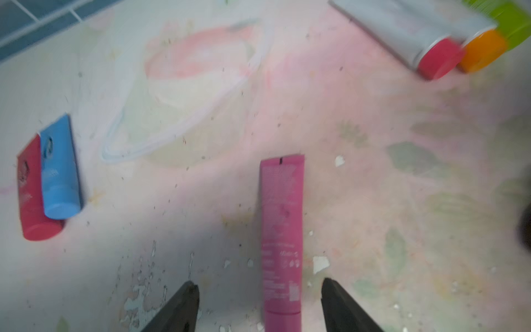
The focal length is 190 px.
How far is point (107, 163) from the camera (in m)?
0.23
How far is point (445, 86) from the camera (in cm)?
18.8
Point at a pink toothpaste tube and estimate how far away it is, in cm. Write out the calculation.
Position in the image: (281, 171)
Endpoints: (261, 243), (302, 243)
Apparent size = 302 − 261 = 41 px
Real size ≈ 3.6 cm
Distance from the camera = focal length × real size / apparent size = 190 × 3.6 / 41 = 16.7 cm
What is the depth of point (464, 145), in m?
0.17
